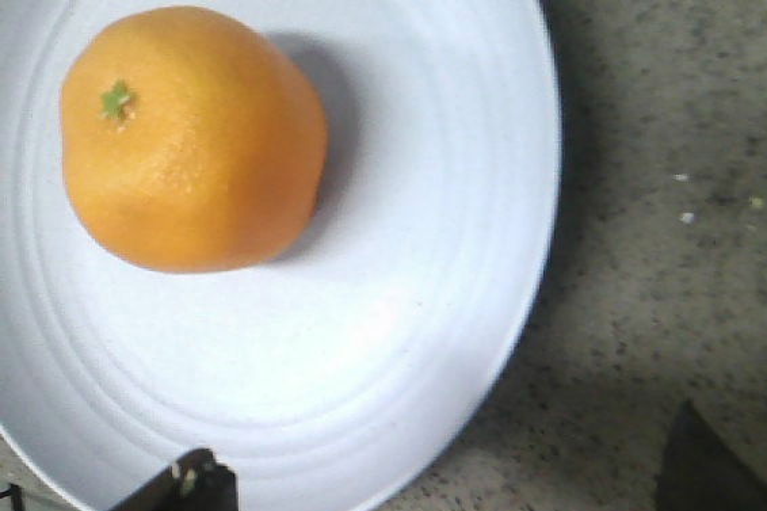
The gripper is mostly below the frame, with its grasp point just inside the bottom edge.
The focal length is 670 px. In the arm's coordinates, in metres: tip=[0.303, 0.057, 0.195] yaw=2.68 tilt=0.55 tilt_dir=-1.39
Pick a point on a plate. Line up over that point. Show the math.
Plate: at (329, 365)
Going straight down, the gripper lands at: (541, 438)
Offset right in the image ≈ -0.066 m
Offset up in the image ≈ 0.022 m
Image right, in the arm's axes = (cos(yaw), sin(yaw)) = (cos(2.68), sin(2.68)) = (-0.895, 0.445)
Image up, in the arm's axes = (-sin(yaw), cos(yaw)) = (-0.445, -0.895)
Move = offset right × image right + offset up × image up = -0.066 × (-0.895, 0.445) + 0.022 × (-0.445, -0.895) = (0.049, -0.049) m
New position = tip + move = (0.303, 0.057) + (0.049, -0.049) = (0.352, 0.008) m
Length of the move = √(0.049² + (-0.049)²) = 0.069 m
Lined up to begin with (within 0.02 m)? 0.069 ≥ 0.02, so no
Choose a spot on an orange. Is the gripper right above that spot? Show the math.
Orange: at (194, 129)
Going straight down, the gripper lands at: (541, 438)
Offset right in the image ≈ -0.069 m
Offset up in the image ≈ 0.080 m
Image right, in the arm's axes = (cos(yaw), sin(yaw)) = (cos(2.68), sin(2.68)) = (-0.895, 0.445)
Image up, in the arm's axes = (-sin(yaw), cos(yaw)) = (-0.445, -0.895)
Move = offset right × image right + offset up × image up = -0.069 × (-0.895, 0.445) + 0.080 × (-0.445, -0.895) = (0.026, -0.102) m
New position = tip + move = (0.303, 0.057) + (0.026, -0.102) = (0.329, -0.045) m
Length of the move = √(0.026² + (-0.102)²) = 0.105 m
Lined up (within 0.02 m)? 0.105 ≥ 0.02, so no
